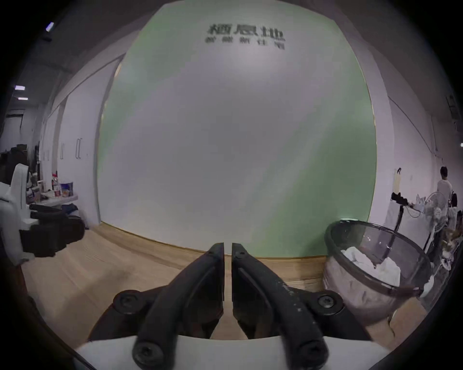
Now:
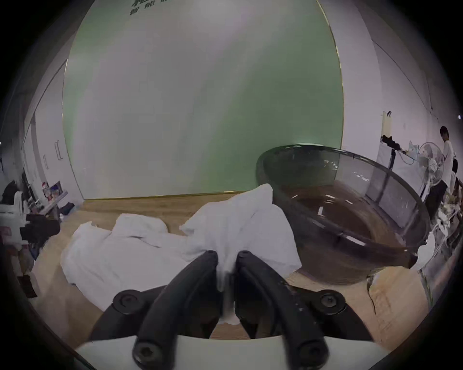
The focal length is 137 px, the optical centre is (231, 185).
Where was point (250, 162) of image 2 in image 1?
[300, 233]
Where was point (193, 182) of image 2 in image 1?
[246, 245]
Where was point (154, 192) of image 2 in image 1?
[198, 246]
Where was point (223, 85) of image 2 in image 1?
[295, 162]
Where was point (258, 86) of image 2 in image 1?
[320, 168]
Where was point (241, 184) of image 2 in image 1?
[288, 251]
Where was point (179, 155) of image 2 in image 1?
[240, 218]
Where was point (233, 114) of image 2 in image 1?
[297, 190]
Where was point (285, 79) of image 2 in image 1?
[338, 162]
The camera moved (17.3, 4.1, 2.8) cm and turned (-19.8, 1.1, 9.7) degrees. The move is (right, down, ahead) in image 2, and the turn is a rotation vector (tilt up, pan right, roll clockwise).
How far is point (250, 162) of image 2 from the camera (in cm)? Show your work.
Match in image 1: (300, 233)
Lens distortion: too large to triangulate
Depth by eye ≈ 38.9 cm
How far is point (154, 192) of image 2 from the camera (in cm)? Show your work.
Match in image 1: (198, 246)
Lens distortion: too large to triangulate
Depth by eye ≈ 42.2 cm
